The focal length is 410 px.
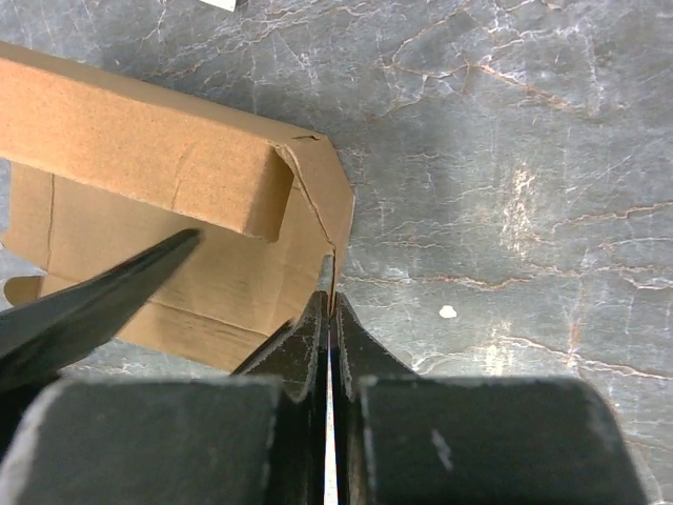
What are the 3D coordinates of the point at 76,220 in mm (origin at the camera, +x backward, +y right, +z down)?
(-216, -137, -17)

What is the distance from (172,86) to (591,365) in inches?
9.01

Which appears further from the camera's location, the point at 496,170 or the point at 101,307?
the point at 496,170

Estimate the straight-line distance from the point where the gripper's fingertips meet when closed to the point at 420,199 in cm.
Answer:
6.4

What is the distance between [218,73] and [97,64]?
0.222 ft

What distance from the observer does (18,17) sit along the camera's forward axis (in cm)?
20.7

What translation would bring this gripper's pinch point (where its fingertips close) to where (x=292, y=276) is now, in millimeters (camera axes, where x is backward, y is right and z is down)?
(-55, -18, -7)

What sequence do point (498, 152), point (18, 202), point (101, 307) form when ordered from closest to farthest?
point (101, 307)
point (498, 152)
point (18, 202)

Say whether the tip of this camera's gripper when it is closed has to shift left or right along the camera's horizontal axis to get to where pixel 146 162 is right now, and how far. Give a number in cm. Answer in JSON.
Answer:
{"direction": "left", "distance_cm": 4.6}

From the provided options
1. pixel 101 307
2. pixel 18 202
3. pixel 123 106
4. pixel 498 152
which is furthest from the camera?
pixel 18 202

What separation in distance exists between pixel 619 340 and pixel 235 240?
0.178m

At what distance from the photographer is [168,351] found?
0.230 m

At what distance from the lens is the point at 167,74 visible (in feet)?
0.635

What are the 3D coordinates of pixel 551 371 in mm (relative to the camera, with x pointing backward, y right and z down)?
(-182, 97, 53)

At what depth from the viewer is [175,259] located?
0.158 m

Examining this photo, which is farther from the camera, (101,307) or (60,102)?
(101,307)

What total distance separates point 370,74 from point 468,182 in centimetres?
6.0

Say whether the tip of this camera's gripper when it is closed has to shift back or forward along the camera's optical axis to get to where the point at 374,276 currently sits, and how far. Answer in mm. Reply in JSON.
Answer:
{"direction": "forward", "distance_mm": 44}

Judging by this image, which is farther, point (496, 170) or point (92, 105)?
point (496, 170)

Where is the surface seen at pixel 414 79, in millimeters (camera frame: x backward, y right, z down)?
(-165, 32, -70)

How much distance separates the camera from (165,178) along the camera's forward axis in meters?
0.104

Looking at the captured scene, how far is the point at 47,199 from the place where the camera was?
0.217 metres

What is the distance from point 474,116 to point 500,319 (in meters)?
0.088

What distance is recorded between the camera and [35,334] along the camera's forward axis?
0.124 meters

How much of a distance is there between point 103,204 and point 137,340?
0.255 feet

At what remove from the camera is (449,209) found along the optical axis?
0.176 metres

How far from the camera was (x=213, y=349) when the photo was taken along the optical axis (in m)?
0.224
